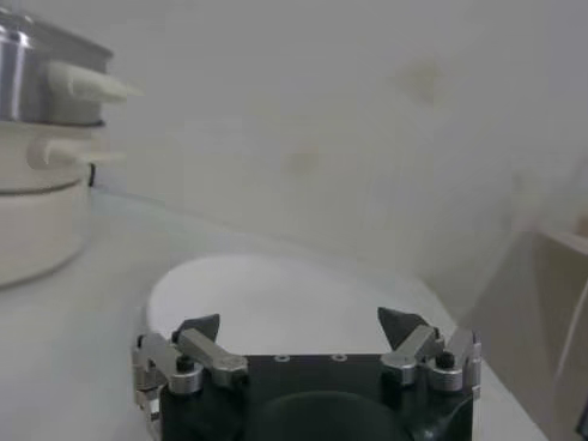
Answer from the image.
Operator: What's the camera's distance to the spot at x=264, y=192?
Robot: 0.70 m
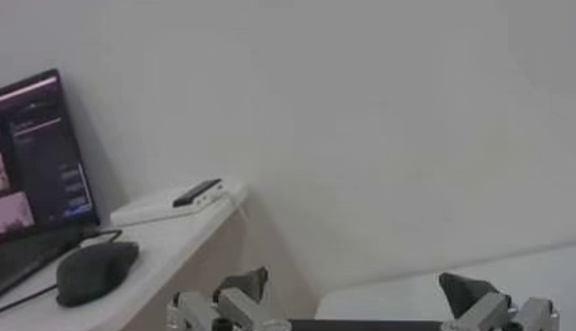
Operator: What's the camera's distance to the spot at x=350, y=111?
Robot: 0.61 m
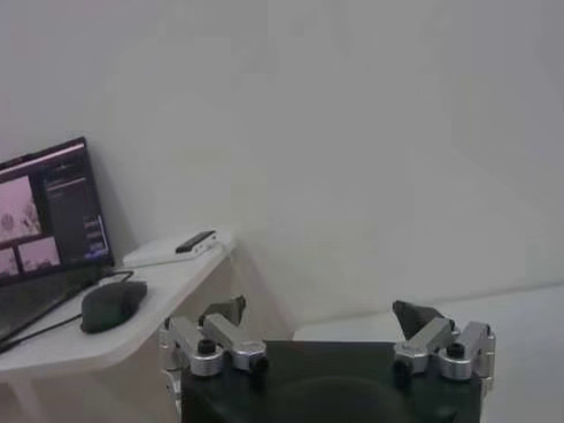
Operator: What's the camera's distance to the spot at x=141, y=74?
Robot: 0.67 m
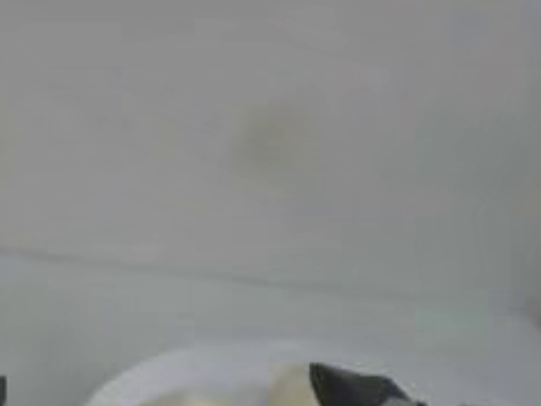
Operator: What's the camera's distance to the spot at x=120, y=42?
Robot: 0.70 m
